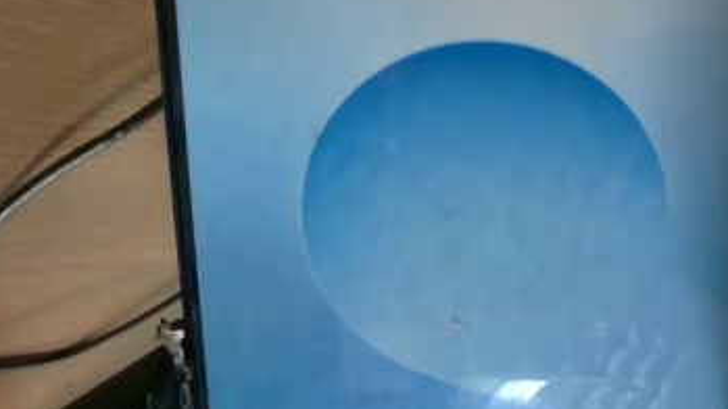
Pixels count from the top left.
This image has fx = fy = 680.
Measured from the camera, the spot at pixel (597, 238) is 7.5 cm away.
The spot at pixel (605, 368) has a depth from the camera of 8.0 cm.
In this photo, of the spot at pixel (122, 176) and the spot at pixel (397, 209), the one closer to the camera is the spot at pixel (397, 209).
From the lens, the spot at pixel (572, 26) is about 6.7 cm away.
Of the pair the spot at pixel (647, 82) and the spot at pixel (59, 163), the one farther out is the spot at pixel (59, 163).
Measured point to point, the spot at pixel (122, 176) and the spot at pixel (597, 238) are 26.3 cm apart.
